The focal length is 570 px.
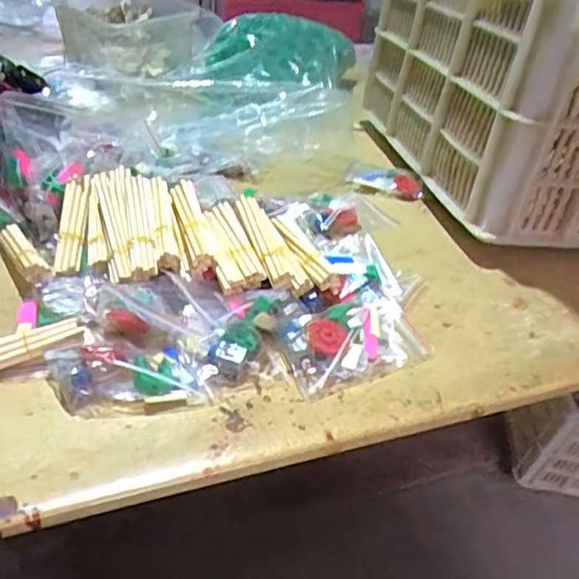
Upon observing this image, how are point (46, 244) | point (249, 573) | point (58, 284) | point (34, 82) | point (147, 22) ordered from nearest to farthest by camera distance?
point (58, 284) < point (46, 244) < point (34, 82) < point (147, 22) < point (249, 573)

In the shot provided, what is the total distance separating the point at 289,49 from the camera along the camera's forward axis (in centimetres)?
95.9

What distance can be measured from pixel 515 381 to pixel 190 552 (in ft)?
2.717

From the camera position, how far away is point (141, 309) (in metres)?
0.397

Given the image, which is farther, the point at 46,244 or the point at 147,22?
the point at 147,22

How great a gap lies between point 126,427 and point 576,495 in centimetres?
112.5

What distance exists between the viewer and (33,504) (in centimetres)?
31.4

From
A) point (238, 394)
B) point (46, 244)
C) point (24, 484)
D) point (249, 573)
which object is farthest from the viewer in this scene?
point (249, 573)

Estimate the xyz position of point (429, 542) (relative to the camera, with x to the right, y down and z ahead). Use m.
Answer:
(0.281, 0.508, 1.145)

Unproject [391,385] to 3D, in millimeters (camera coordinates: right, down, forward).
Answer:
(74, 70, 417)

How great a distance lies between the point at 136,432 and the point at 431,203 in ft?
1.454

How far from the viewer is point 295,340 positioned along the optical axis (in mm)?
426

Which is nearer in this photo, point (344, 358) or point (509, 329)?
point (344, 358)

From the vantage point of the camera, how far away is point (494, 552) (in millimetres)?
1166

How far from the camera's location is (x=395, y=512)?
113.6 centimetres

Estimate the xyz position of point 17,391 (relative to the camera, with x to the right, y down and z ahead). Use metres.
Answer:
(-0.183, 0.068, 0.383)

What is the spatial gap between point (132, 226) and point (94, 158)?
0.384 ft

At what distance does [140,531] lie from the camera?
1016 millimetres

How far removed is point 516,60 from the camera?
1.656 feet

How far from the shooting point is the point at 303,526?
3.633 feet

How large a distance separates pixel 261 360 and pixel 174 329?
6.8 centimetres

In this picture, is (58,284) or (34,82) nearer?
(58,284)

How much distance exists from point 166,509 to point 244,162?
0.669 m
